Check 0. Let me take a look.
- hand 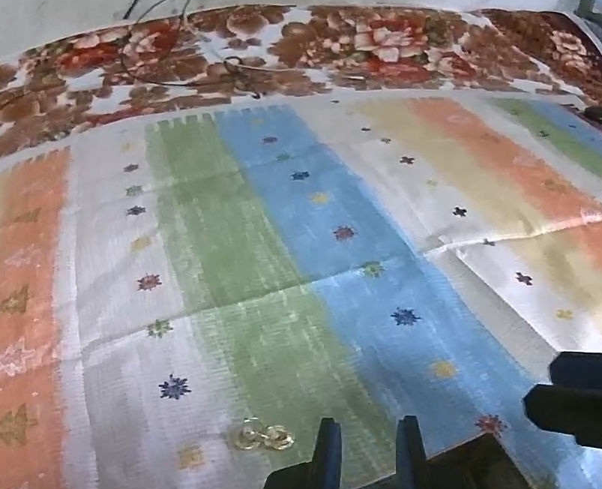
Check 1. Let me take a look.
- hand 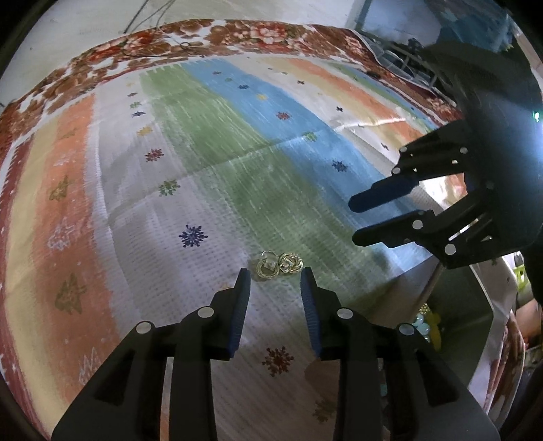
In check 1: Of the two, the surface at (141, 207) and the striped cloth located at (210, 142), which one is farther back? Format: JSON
{"result": "striped cloth located at (210, 142)"}
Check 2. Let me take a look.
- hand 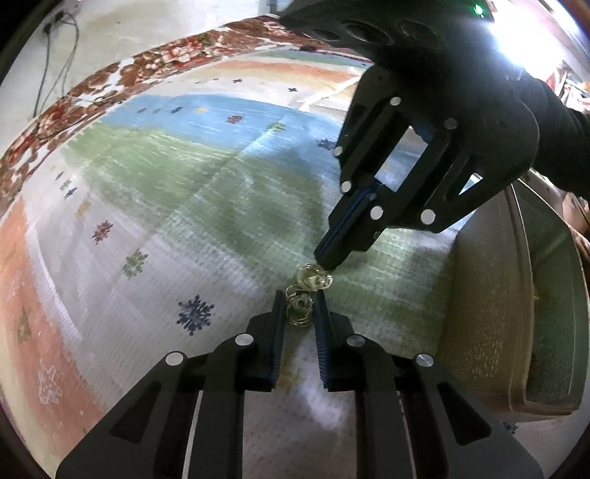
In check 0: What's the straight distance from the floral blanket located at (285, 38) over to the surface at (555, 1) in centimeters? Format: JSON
{"result_cm": 94.5}
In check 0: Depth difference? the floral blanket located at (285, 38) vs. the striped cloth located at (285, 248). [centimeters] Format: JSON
{"result_cm": 50.8}
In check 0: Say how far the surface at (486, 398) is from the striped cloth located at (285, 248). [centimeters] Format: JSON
{"result_cm": 22.7}
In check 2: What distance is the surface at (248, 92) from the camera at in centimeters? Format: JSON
{"result_cm": 29.3}
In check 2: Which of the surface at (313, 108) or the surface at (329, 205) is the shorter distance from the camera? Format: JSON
{"result": "surface at (329, 205)"}
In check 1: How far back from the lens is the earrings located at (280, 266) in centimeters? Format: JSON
{"result_cm": 16.6}
